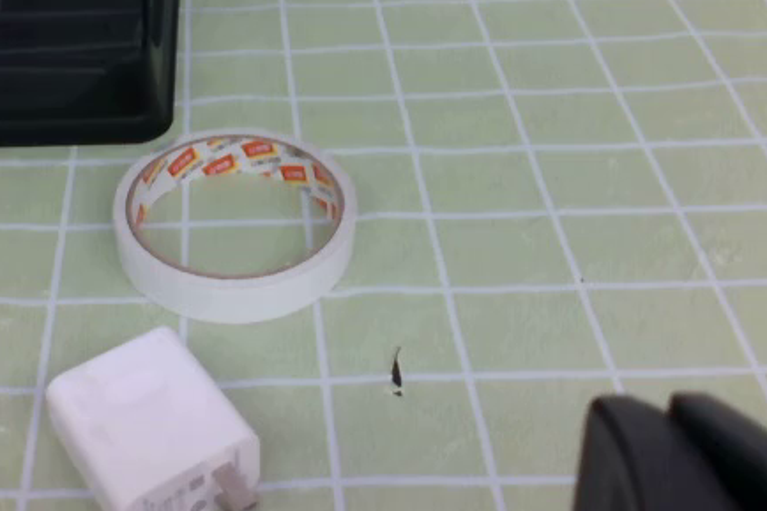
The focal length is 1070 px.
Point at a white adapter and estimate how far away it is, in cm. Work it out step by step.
Position in the image: (154, 437)
Endpoints: (93, 491), (231, 406)
Span in pixels = sqrt((231 - 93)^2 + (491 - 406)^2) = 162 px
Real span ≈ 5.1 cm
Depth = focal length * real span / span in pixels = 1070 * 5.1 / 162 = 33.7 cm
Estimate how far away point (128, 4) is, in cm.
52.4
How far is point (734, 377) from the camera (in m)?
0.40
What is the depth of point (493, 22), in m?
0.58
